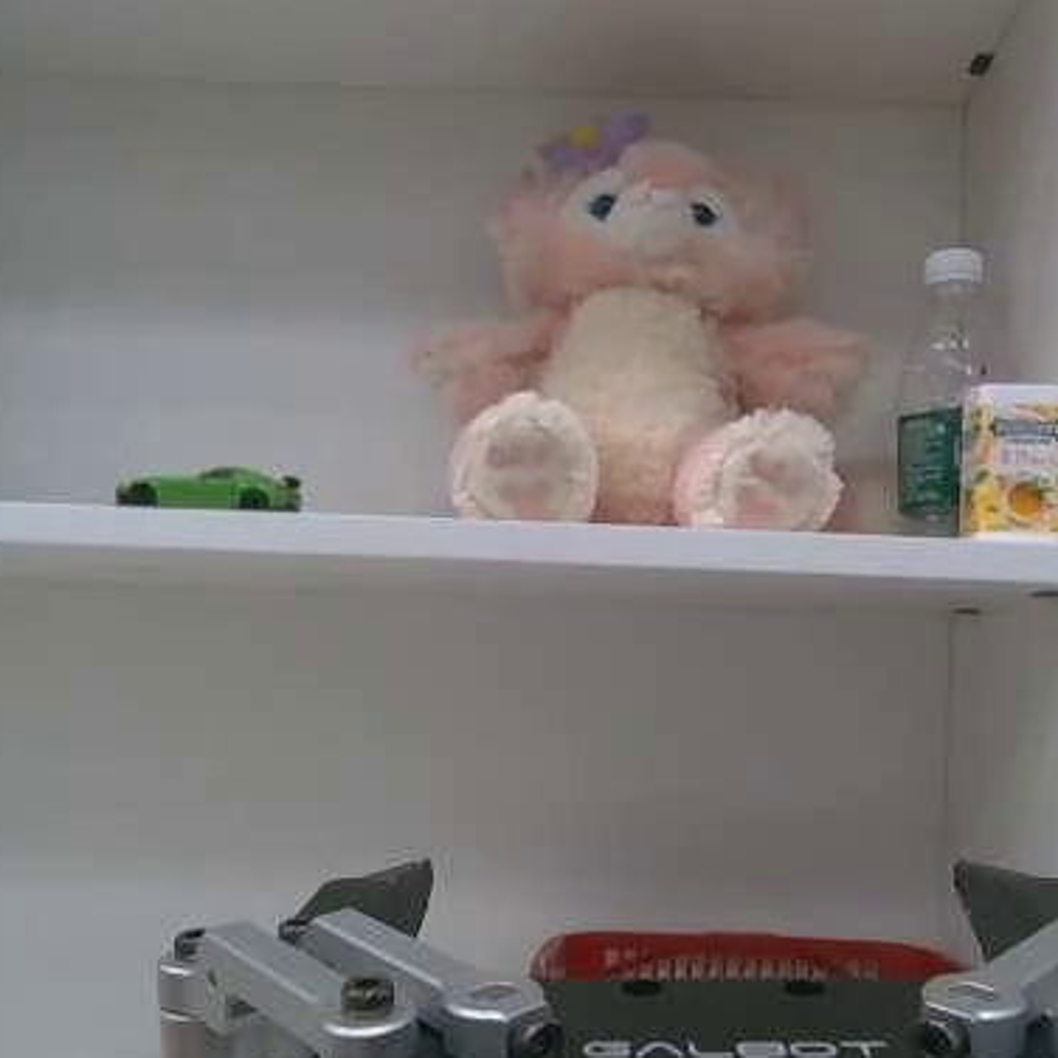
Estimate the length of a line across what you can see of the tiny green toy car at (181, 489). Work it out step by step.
Physical size ≈ 8.3 cm
Opposite edges: (116, 489), (302, 489)
Size in pixels = 302 - 116 = 186 px
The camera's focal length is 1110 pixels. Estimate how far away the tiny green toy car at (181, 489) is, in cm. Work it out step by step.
Depth = focal length · physical size / size in pixels = 1110 · 8.3 / 186 = 49.5 cm
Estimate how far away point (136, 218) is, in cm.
73.0
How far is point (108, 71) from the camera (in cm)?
72.4
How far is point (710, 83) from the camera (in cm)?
71.5
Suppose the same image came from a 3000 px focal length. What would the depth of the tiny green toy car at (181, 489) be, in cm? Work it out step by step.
Depth = focal length · physical size / size in pixels = 3000 · 8.3 / 186 = 133.9 cm
